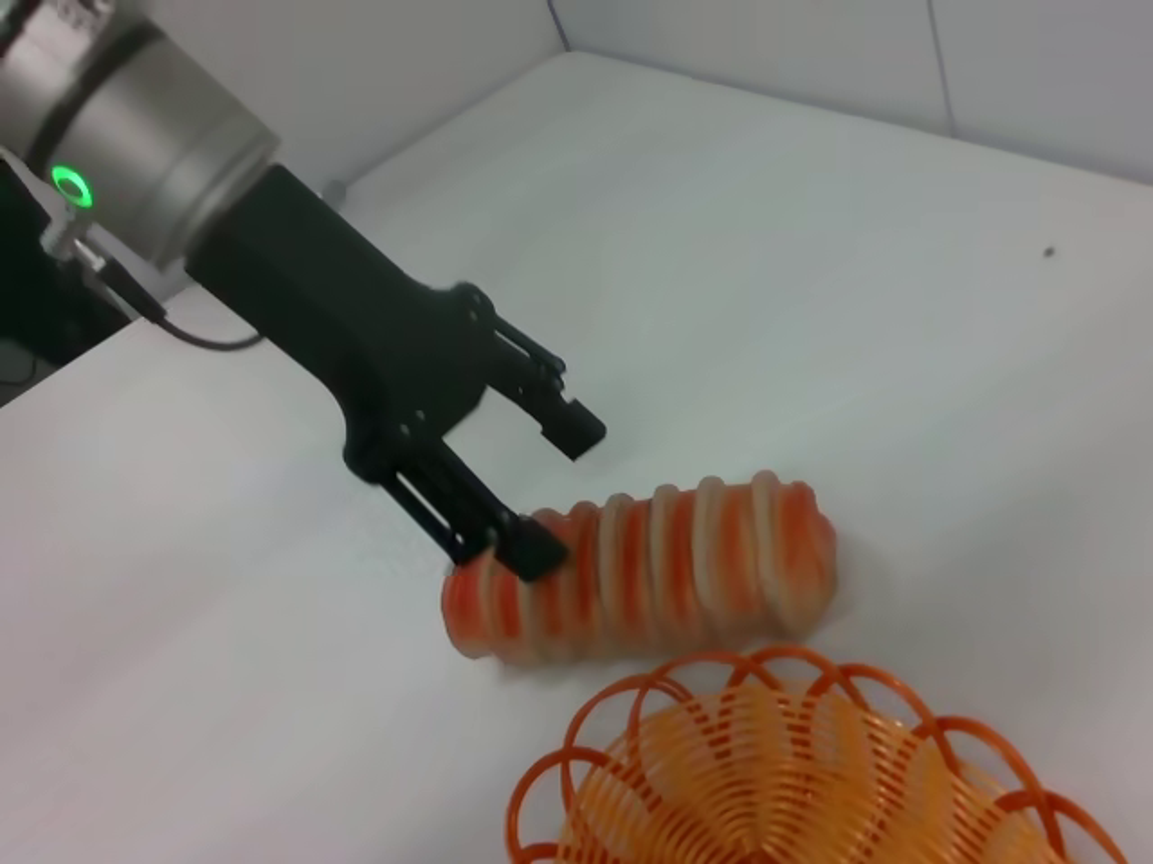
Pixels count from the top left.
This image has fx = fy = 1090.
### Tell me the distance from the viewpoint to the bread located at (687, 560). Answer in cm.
35.2 cm

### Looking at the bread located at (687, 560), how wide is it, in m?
0.056 m

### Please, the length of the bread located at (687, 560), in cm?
13.8 cm

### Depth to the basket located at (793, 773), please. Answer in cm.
30.9 cm

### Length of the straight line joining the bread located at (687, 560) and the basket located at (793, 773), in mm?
74 mm

